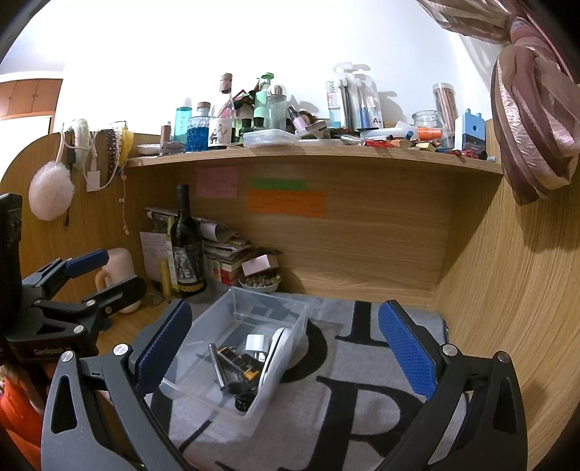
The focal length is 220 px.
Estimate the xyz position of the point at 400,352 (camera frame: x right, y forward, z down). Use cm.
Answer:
(5.2, 8.2, 5.0)

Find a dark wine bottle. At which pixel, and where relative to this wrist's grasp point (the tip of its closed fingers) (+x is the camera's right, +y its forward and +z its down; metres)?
(187, 246), offset (-0.211, 0.324, -0.023)

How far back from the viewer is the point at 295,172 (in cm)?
52.5

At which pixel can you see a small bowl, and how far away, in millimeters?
(259, 284), 525 millimeters

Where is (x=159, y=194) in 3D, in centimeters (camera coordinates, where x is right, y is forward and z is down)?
(-36.7, 57.4, -13.5)

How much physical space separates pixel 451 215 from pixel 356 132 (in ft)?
1.01

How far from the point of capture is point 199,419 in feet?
0.71

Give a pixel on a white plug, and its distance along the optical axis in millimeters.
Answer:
(256, 342), 342 millimeters

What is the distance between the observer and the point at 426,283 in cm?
48.3

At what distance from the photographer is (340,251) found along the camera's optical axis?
0.54m

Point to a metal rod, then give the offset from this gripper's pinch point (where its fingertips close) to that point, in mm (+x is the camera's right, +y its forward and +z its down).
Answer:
[216,366], offset (-109, 175, 163)

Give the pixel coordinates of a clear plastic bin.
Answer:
(250, 312)

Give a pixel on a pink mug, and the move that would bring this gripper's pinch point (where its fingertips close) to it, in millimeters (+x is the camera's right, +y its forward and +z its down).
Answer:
[118,268], offset (-374, 270, 26)

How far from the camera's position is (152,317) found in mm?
440

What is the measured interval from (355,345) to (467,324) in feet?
0.73

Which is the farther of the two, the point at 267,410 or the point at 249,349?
the point at 249,349

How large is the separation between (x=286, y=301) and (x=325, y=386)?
0.568ft

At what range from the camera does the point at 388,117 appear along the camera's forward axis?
0.43 meters

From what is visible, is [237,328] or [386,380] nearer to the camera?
[386,380]

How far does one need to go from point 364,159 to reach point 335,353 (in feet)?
1.10

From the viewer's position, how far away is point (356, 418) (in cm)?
22.6

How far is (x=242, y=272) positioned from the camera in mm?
564

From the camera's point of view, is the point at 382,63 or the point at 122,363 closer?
the point at 122,363
